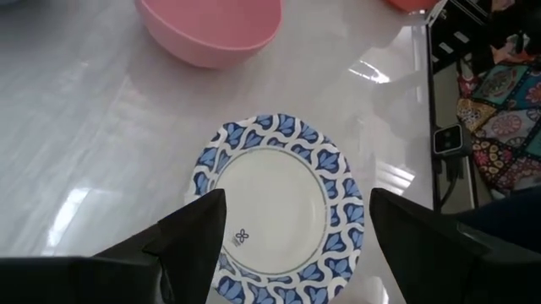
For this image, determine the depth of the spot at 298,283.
roughly 10 in
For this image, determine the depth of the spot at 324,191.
roughly 12 in
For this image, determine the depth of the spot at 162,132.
roughly 10 in
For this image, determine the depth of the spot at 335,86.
roughly 16 in
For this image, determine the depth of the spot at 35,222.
roughly 8 in
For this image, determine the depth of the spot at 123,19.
roughly 11 in
